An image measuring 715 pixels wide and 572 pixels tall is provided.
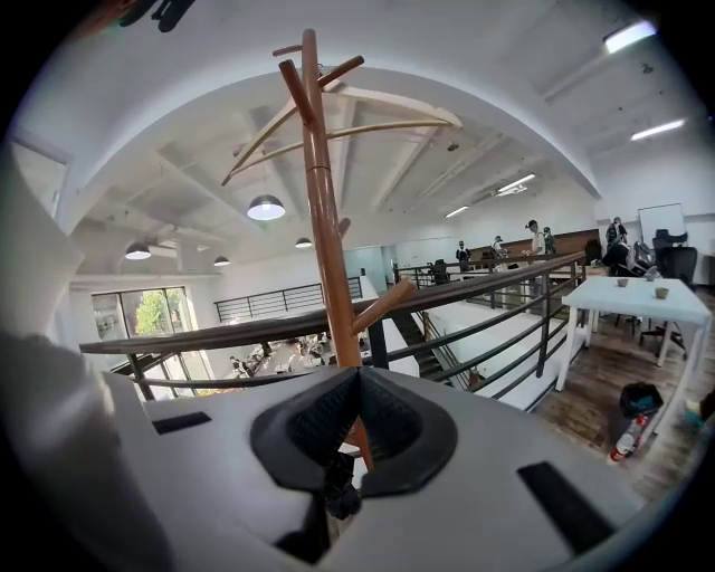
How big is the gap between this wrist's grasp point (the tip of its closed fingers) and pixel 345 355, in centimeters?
9.3

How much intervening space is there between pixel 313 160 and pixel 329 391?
23.5 centimetres

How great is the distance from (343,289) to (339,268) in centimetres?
2.5

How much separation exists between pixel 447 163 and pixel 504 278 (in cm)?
416.6

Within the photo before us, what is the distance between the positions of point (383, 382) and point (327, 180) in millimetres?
212

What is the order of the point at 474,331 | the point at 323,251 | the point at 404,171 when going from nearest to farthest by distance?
1. the point at 323,251
2. the point at 474,331
3. the point at 404,171

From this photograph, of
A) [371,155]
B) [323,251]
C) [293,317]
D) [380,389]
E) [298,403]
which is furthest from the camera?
[371,155]

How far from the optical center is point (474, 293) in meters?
0.687

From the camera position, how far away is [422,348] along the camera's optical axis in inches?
26.44

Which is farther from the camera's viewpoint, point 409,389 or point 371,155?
point 371,155

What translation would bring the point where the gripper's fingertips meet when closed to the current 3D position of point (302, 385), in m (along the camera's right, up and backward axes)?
(-0.023, -0.001, 0.028)

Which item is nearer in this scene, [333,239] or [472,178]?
[333,239]

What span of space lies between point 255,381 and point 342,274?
26.38 inches

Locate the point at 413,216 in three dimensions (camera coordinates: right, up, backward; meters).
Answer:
(2.050, 2.545, -5.954)

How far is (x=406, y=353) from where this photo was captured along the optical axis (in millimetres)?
655

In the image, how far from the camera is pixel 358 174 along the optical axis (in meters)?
3.964

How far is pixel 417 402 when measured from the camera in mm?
64

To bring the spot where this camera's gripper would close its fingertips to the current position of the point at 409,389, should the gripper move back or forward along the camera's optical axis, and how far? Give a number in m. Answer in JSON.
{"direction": "back", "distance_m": 0.031}

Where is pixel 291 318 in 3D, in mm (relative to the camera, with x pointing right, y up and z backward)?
(-247, -128, -578)

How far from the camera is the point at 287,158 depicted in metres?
2.797

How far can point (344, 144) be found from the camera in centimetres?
276.0

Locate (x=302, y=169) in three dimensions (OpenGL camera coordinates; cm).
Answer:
(-130.6, 260.8, -330.8)

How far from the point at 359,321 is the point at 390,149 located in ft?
13.546

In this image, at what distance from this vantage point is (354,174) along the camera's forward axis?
3958mm

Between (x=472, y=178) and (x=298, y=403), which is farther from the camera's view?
(x=472, y=178)

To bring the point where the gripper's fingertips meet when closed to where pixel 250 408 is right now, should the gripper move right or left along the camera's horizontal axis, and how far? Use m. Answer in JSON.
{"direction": "left", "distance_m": 0.038}

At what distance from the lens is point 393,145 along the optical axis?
114.44 inches
